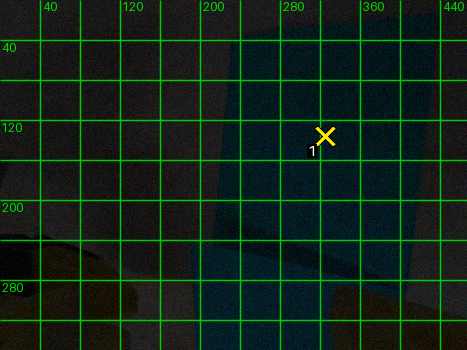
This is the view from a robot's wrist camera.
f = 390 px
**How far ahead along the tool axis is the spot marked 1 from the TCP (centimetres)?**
8.8

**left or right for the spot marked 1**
right

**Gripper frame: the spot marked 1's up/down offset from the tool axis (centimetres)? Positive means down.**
-0.8

